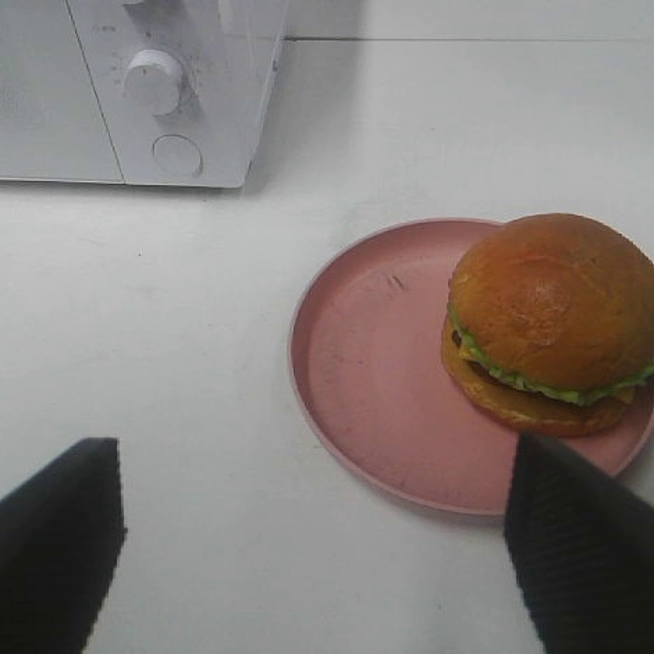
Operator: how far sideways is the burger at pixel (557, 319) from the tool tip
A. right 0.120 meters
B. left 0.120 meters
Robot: A.
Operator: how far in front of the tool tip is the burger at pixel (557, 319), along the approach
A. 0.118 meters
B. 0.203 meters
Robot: B.
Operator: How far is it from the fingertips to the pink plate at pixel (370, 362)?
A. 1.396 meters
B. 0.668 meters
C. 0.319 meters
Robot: C.
